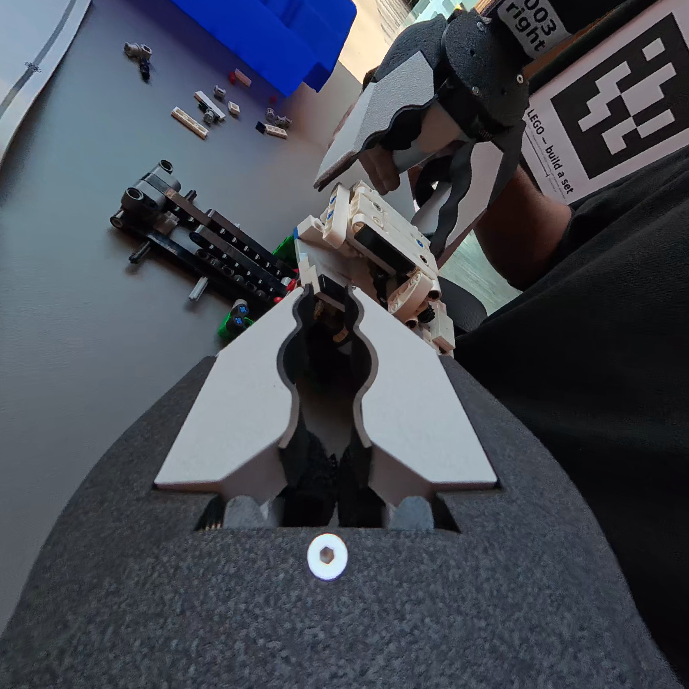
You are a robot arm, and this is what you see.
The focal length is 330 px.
### What distance is point (648, 543) from the camera at? Reply in plain English.
Roughly 207 millimeters from the viewpoint.

### Measure how far point (65, 113) and point (344, 364) are from each other. Reply in plain English.
It comes to 211 millimeters.

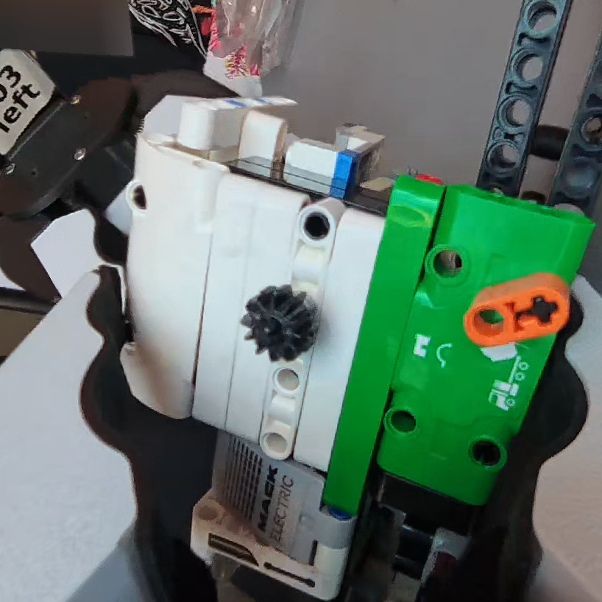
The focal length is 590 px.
### What distance is point (226, 209) from the camera at? Reply in plain English.
Roughly 113 millimeters from the viewpoint.

### Measure how far point (226, 209) and point (232, 277) are from each other. Reply in plain English.
It comes to 13 millimeters.

